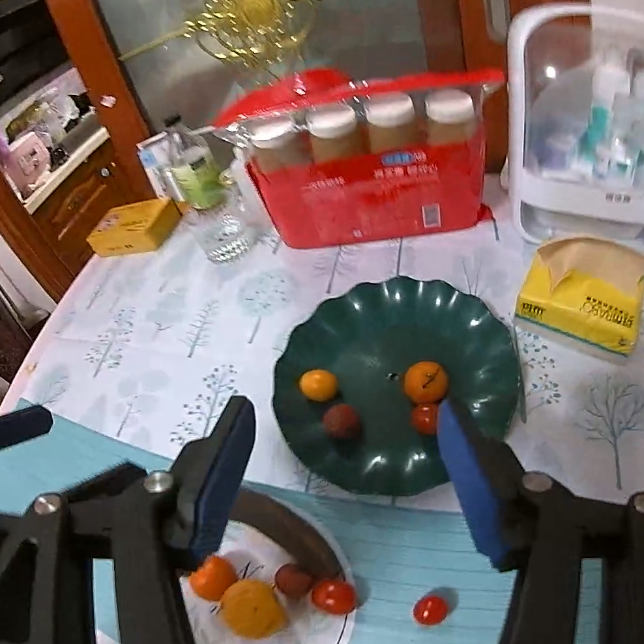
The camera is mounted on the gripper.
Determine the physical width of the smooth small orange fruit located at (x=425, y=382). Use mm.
41
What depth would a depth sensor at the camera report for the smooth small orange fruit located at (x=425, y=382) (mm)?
345
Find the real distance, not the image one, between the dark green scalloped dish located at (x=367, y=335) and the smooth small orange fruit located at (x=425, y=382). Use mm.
107
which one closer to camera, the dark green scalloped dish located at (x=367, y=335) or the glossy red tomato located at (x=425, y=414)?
glossy red tomato
